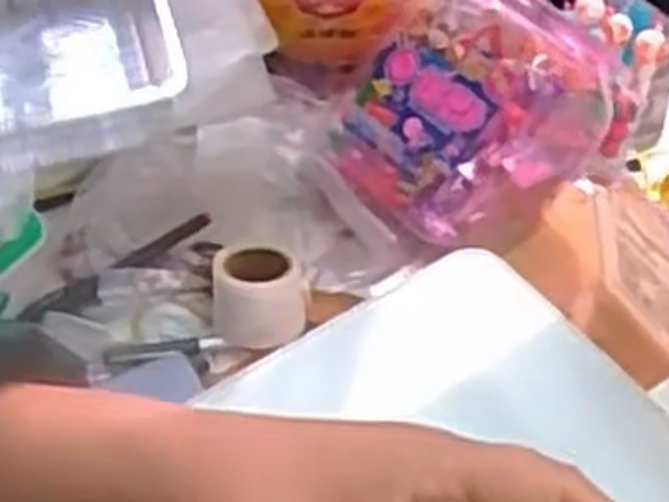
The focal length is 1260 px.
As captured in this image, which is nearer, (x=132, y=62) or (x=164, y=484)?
(x=164, y=484)

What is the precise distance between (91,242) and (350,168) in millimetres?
173

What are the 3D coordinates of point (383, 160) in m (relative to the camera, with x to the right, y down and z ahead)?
(0.031, -0.057, 0.802)

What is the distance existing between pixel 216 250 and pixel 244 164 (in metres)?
0.057

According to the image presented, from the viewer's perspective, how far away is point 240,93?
80.5 cm

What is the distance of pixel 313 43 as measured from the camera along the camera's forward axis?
2.855ft

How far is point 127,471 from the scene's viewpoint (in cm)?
38.5

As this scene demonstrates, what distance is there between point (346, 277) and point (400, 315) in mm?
129

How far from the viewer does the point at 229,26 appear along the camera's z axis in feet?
2.663

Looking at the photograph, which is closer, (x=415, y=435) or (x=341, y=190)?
(x=415, y=435)

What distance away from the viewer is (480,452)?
0.375m

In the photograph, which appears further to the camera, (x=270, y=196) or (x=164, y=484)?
(x=270, y=196)

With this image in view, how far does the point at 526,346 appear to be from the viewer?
677 millimetres

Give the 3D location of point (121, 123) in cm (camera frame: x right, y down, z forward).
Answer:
(-12.6, -7.5, 74.0)

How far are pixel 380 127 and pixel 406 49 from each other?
5.1 cm

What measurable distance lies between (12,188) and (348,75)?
273mm

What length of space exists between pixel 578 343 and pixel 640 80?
109.0cm

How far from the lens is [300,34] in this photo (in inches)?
33.97

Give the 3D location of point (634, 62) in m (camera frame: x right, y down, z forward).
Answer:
(0.402, -0.253, 1.698)

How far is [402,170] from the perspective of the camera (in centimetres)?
79.7

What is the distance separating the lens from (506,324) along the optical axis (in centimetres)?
68.1
